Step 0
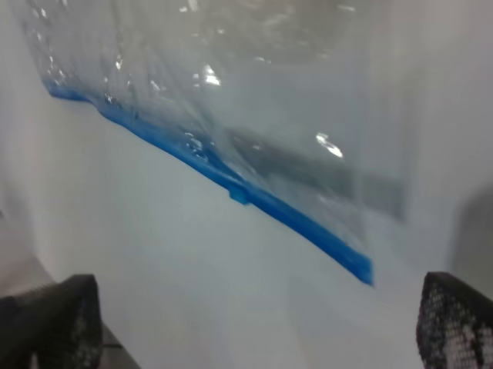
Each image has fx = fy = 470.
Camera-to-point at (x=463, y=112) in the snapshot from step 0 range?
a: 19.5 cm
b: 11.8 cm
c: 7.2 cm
b
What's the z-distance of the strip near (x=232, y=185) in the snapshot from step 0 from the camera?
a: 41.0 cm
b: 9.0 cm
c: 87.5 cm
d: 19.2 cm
d
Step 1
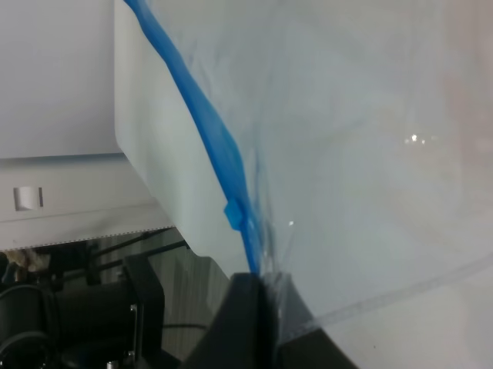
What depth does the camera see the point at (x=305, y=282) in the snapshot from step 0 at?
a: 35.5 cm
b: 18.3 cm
b
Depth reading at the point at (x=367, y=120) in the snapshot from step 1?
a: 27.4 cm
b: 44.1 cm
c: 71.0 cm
a
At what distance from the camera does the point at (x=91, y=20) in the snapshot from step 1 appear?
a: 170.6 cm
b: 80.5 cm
b
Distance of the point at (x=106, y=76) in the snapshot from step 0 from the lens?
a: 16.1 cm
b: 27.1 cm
b
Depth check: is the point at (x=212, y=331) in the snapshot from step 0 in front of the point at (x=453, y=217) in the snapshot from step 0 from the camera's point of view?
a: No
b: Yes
a
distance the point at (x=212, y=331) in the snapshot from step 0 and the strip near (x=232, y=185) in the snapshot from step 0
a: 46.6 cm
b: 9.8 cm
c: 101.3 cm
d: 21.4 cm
b
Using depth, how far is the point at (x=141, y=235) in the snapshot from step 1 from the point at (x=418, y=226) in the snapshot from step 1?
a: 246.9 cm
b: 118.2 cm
a
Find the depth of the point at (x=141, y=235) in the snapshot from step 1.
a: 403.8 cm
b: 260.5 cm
b
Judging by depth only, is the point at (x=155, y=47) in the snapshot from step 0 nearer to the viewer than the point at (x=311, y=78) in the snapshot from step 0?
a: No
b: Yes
a
